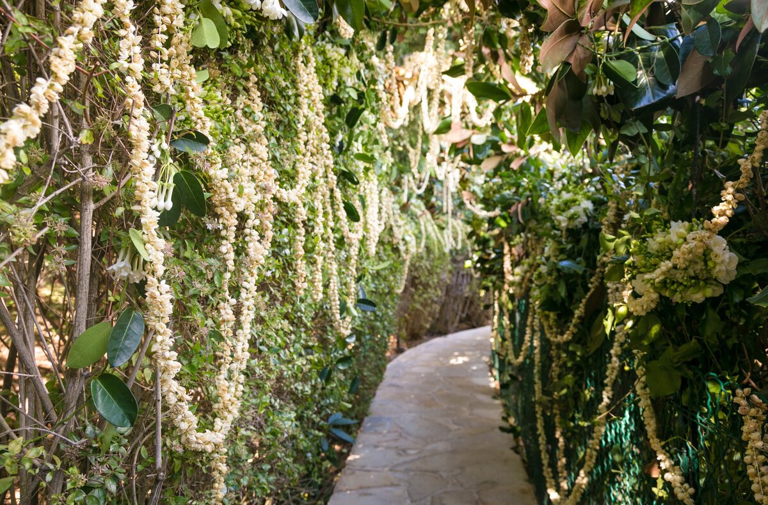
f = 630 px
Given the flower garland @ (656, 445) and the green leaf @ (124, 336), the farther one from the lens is the flower garland.
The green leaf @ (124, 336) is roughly 0.06 m across.
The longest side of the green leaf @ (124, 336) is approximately 0.12 m.
